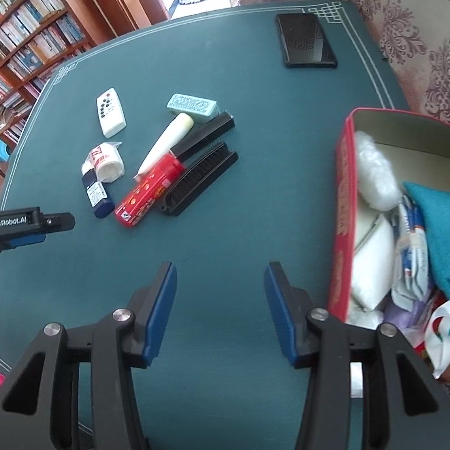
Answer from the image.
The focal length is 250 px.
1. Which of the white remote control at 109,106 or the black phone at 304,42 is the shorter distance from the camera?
the black phone
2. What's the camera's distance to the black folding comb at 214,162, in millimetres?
about 258mm
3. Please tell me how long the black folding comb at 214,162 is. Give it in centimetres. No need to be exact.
about 10cm
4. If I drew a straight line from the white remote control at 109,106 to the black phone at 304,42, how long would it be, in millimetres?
about 321mm
